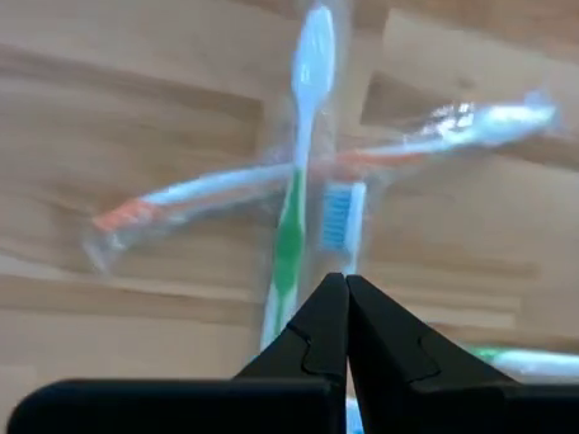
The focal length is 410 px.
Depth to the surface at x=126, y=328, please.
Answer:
Its depth is about 7.1 inches.
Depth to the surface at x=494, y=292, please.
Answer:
Its depth is about 8.1 inches.
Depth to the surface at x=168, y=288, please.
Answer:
Its depth is about 7.0 inches.
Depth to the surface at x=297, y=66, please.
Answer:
Its depth is about 6.1 inches.
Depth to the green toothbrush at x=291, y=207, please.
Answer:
Its depth is about 6.7 inches.
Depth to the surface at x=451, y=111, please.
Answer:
Its depth is about 6.7 inches.
